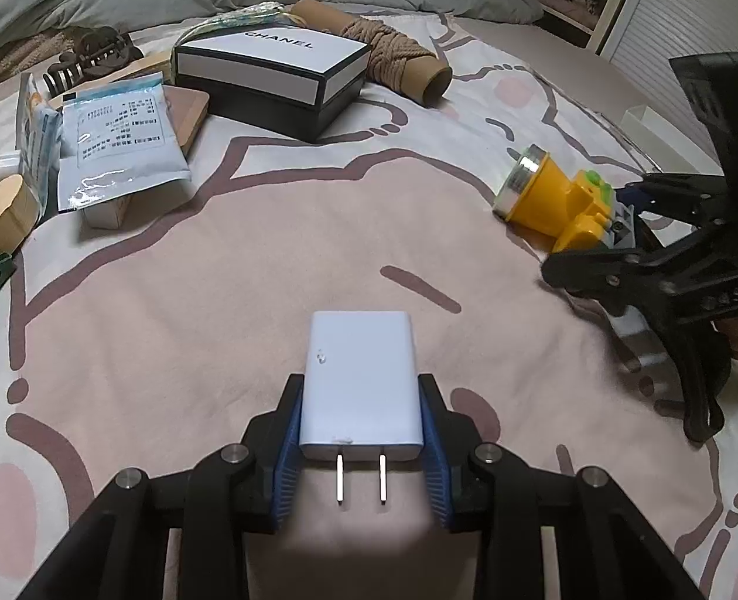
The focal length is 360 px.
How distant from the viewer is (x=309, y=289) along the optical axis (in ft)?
0.46

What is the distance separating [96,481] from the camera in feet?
0.27

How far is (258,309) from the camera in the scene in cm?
13.2

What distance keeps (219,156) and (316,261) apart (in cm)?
9.7

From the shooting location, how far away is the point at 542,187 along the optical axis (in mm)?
166

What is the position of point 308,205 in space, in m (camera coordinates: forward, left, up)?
(0.168, 0.029, 0.045)

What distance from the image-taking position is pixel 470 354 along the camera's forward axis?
0.14m

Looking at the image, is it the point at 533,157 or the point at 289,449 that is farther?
the point at 533,157

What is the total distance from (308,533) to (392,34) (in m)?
0.35

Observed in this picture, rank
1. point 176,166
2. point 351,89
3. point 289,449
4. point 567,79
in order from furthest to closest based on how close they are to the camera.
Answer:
point 567,79, point 351,89, point 176,166, point 289,449

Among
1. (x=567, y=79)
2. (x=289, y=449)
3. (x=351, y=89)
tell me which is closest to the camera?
(x=289, y=449)

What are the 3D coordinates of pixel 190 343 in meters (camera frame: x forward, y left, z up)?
(0.118, 0.064, -0.016)

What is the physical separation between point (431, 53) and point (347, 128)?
126 millimetres

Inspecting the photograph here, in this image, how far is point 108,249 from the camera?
0.13 m

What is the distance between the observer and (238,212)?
15.8 centimetres

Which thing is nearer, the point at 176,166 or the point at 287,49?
the point at 176,166

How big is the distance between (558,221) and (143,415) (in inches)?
8.19

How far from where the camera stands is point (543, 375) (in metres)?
0.14

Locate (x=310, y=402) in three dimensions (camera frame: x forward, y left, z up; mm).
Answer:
(98, 16, -29)

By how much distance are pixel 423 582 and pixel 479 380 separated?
76mm

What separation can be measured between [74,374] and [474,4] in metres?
1.03

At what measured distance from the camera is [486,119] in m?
0.28

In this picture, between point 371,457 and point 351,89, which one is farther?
point 351,89
